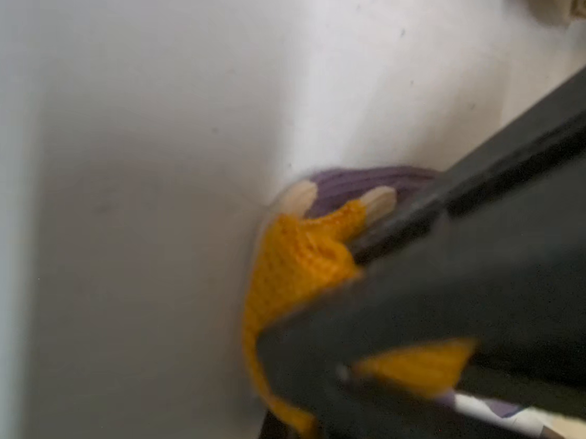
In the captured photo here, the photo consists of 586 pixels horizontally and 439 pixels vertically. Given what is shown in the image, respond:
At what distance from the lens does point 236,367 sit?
8.9cm

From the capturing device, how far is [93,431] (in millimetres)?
70

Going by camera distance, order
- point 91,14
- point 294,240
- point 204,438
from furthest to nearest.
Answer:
point 204,438, point 294,240, point 91,14

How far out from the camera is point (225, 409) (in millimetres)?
91

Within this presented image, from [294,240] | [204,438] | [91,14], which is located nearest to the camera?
[91,14]

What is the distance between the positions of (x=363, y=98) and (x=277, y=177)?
0.03 meters

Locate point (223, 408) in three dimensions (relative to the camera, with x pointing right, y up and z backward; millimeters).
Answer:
(-17, -43, -90)

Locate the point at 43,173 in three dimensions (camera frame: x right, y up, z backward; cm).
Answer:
(-3.5, 0.6, -5.1)

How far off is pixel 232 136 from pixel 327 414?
51mm

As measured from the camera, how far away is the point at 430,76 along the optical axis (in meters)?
0.10

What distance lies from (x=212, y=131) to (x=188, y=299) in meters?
0.03

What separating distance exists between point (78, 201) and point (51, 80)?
0.02 metres

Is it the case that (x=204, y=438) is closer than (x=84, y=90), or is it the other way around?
(x=84, y=90)

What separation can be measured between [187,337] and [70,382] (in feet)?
0.07

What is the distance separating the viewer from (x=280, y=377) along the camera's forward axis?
6.9cm

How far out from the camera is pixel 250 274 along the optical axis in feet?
0.27

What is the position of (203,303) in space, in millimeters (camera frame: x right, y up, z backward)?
(-19, -16, -76)

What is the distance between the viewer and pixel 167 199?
6.4 centimetres

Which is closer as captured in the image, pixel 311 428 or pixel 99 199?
pixel 99 199

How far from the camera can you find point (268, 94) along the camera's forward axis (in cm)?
6.8

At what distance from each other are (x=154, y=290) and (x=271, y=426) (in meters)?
0.04

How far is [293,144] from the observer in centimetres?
7.6
